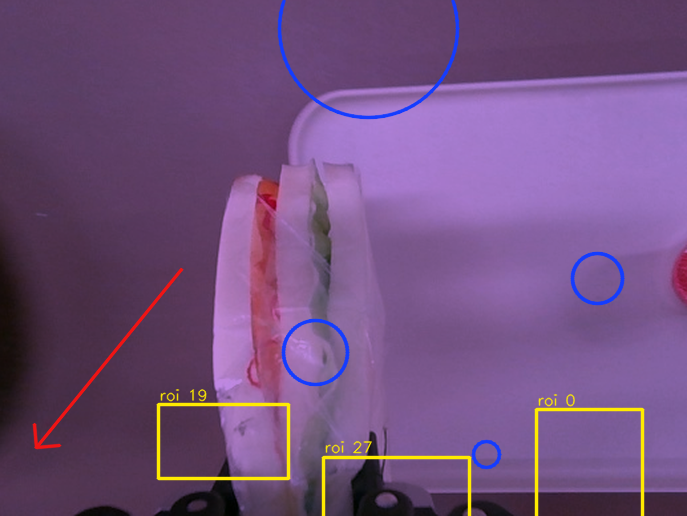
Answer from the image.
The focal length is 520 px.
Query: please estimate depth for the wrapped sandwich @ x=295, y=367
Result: 0.117 meters
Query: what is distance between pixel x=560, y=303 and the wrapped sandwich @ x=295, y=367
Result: 0.253 meters
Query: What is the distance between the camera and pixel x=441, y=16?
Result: 0.297 meters
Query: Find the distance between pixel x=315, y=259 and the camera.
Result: 0.130 meters
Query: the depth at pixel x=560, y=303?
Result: 0.323 meters
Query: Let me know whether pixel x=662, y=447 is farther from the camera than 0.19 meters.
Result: yep
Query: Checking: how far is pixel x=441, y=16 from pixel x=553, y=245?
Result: 0.150 meters
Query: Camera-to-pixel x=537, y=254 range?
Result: 0.318 meters
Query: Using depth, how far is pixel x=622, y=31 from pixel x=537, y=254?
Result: 0.133 meters
